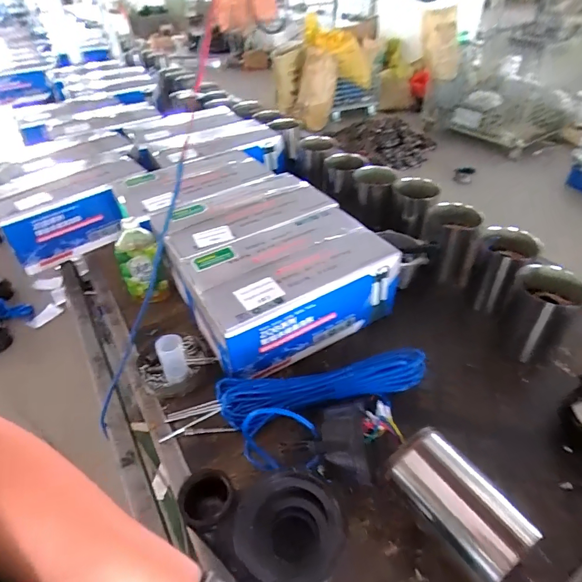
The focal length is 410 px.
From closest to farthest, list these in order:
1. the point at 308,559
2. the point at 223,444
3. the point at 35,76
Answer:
the point at 308,559 → the point at 223,444 → the point at 35,76

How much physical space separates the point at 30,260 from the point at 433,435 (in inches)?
41.39

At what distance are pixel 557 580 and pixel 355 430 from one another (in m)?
0.322

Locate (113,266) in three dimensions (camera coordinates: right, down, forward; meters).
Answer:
(-0.545, -0.075, 1.250)

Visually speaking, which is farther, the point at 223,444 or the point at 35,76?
the point at 35,76

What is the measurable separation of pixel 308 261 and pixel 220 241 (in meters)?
0.209

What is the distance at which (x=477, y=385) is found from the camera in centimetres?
78.5

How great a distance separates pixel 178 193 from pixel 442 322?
73.1 cm

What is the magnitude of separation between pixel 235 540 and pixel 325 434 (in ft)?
0.593

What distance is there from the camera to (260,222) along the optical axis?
940 millimetres

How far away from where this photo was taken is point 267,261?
82.1 centimetres

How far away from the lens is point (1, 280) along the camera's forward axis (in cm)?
223.0

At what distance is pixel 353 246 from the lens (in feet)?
2.782

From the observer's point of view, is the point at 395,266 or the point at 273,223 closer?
the point at 395,266

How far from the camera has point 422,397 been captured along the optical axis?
76.1cm

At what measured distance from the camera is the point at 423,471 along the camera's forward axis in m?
0.557

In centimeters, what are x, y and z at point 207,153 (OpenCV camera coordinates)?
(-26.0, -42.7, 126.3)

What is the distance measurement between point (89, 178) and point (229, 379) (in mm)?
750

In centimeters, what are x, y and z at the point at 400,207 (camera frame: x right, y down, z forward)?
(29.4, -22.4, 109.1)

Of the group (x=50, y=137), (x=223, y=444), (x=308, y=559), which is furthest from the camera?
(x=50, y=137)

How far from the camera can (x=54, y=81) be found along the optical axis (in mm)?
2046

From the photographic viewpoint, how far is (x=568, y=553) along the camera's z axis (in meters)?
0.560
